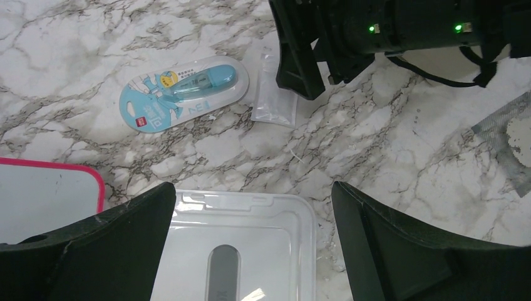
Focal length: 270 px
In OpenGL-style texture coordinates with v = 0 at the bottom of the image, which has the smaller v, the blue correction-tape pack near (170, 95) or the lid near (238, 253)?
the lid
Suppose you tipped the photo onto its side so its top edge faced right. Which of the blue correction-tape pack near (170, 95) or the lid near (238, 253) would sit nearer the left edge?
the lid
